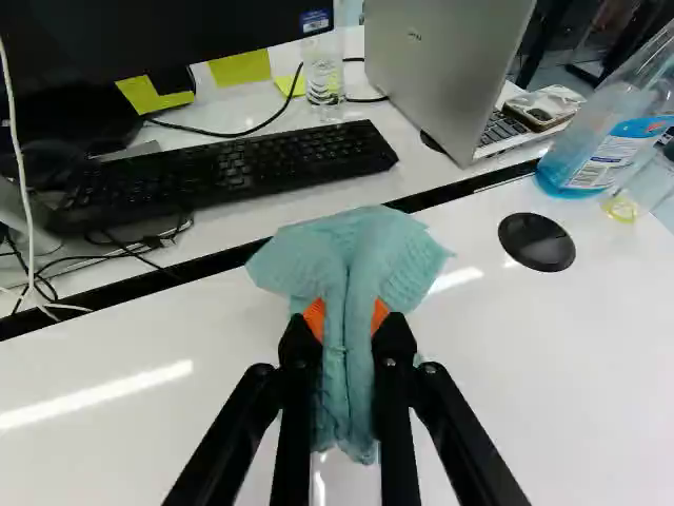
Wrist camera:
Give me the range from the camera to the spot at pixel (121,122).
approx. 40.0 centimeters

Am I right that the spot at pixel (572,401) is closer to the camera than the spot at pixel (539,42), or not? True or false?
true

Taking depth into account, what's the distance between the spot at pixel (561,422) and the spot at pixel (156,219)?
approx. 48.0 centimeters

